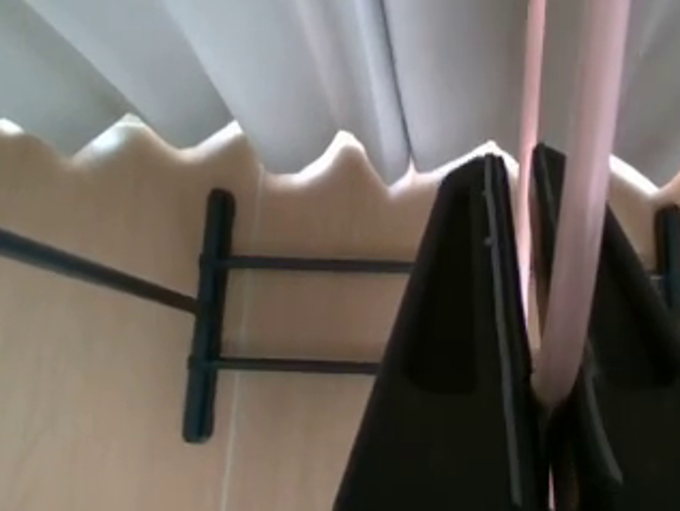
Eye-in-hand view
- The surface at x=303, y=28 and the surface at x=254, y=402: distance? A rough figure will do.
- ~0.62 meters
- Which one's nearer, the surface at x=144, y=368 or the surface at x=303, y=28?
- the surface at x=303, y=28
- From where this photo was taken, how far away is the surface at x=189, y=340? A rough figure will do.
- The surface at x=189, y=340 sits about 1.18 meters away.
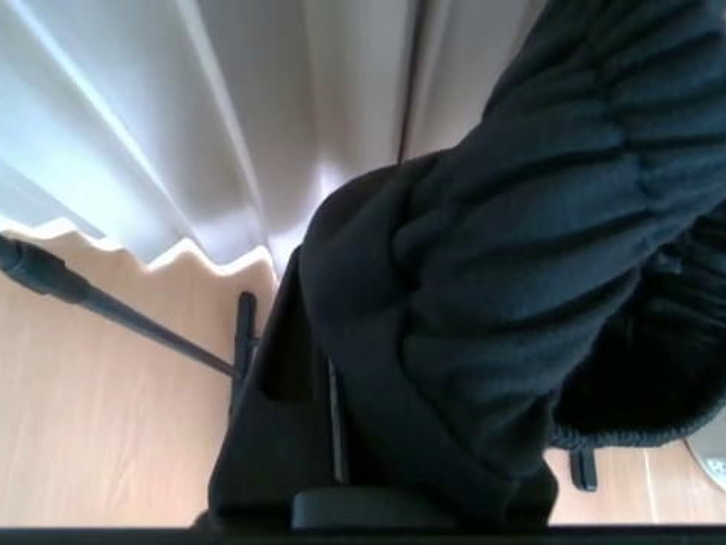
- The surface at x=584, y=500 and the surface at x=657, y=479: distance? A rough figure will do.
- ~0.16 meters
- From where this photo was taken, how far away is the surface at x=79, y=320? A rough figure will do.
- The surface at x=79, y=320 sits about 1.17 meters away.
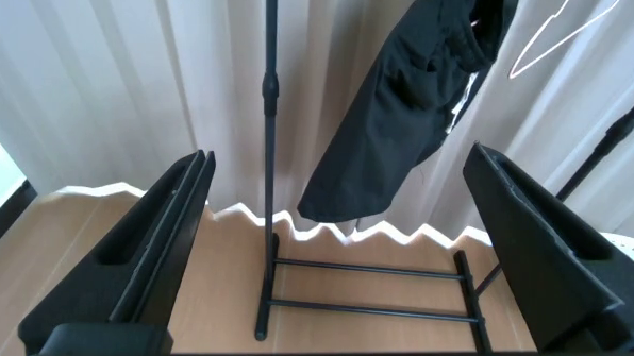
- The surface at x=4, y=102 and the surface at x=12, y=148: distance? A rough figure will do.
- ~0.25 meters
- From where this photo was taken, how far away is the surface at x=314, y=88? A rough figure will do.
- The surface at x=314, y=88 sits about 0.97 meters away.
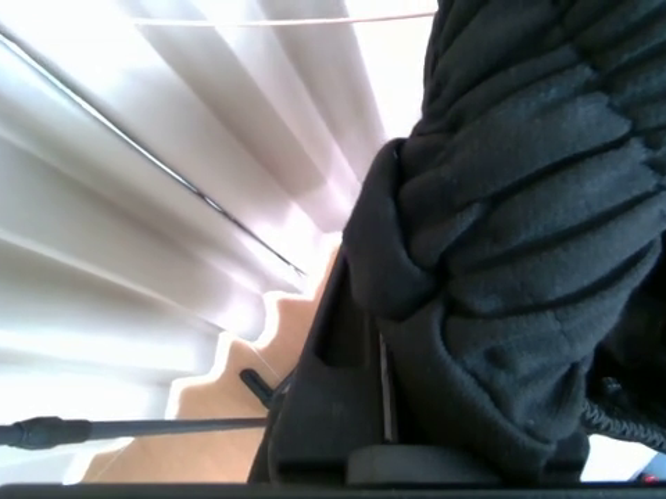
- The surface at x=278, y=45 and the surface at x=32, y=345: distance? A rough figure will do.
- ~0.64 meters
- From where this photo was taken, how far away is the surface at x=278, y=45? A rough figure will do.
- The surface at x=278, y=45 sits about 0.71 meters away.
